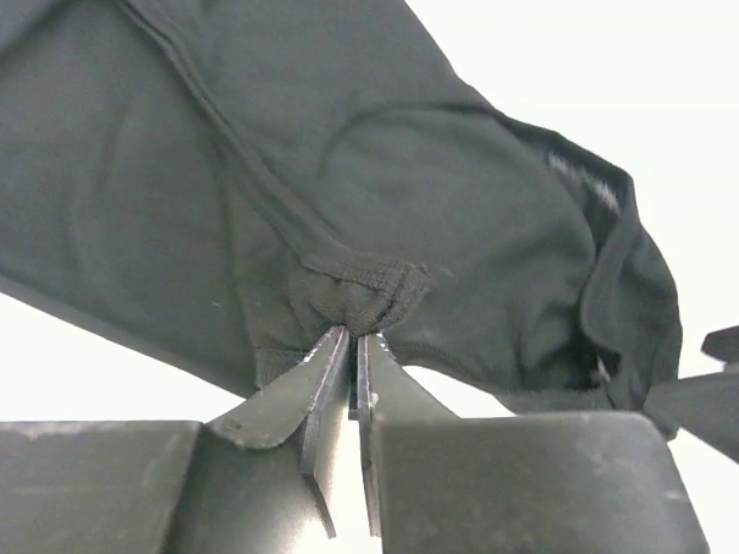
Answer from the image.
Prompt: checking depth order, the spot at pixel 503,389 or the spot at pixel 573,12 nearer the camera?
Response: the spot at pixel 503,389

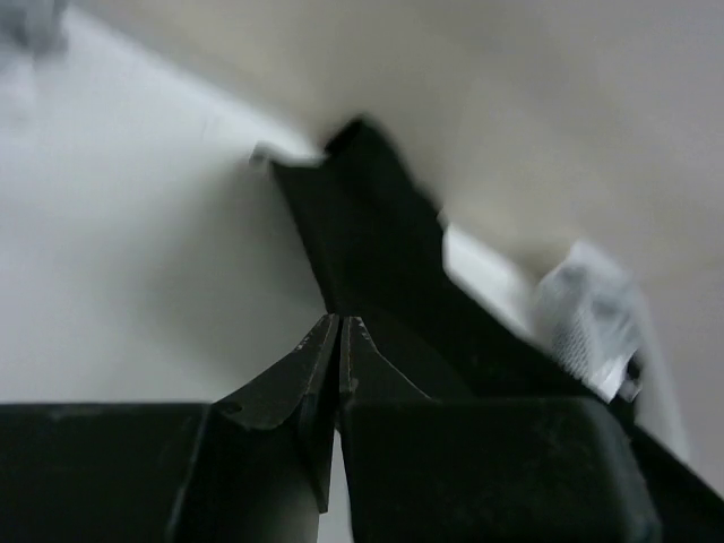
Prompt: checking depth order, the spot at pixel 163,74 or the spot at pixel 603,346 nearer the camera?
Response: the spot at pixel 163,74

